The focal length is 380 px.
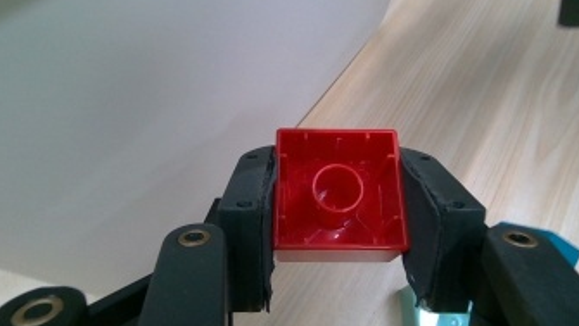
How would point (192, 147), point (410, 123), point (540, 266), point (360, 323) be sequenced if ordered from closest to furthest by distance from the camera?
1. point (540, 266)
2. point (192, 147)
3. point (360, 323)
4. point (410, 123)

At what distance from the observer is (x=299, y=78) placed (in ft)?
0.55

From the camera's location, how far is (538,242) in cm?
6.5

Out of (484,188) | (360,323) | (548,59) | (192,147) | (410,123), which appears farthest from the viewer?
(548,59)

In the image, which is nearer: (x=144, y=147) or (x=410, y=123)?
(x=144, y=147)

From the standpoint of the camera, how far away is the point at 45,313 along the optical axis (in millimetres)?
58

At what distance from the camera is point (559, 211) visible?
191 millimetres

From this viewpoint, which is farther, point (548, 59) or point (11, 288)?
point (548, 59)

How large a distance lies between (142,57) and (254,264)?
0.05 metres

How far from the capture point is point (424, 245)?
7.8 cm

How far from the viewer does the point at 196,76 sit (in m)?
0.10

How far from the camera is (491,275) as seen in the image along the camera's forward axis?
6.3 centimetres

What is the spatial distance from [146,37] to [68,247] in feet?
0.22

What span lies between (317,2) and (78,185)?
0.10 metres

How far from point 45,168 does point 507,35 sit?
0.930 ft

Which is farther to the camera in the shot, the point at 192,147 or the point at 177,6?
the point at 192,147

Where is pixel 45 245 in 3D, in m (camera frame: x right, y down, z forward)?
(-0.063, 0.021, 0.099)

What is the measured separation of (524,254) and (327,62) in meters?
0.14

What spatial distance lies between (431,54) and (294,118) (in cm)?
11.6

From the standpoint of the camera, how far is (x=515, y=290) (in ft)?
0.18

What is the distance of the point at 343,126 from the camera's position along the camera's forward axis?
215mm

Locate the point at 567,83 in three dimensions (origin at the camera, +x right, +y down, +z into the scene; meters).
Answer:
(0.181, -0.052, 0.235)

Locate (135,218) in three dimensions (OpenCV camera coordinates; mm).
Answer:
(-49, 18, 122)
